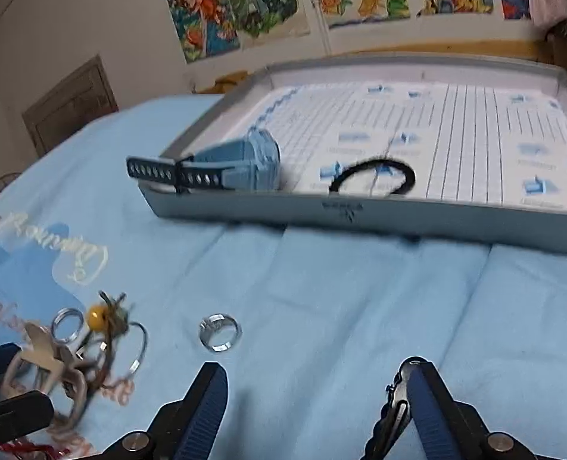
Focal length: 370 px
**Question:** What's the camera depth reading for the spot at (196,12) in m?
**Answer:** approx. 1.152 metres

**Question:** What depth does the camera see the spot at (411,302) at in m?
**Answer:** approx. 0.159 metres

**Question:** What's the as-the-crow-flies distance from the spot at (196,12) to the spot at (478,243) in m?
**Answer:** approx. 1.341 metres

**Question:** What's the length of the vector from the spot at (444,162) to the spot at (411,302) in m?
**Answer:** approx. 0.129 metres

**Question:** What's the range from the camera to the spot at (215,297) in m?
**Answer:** approx. 0.206 metres

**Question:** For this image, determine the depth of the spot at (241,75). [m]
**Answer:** approx. 1.204 metres

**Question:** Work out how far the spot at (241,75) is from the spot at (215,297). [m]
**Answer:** approx. 1.160 metres

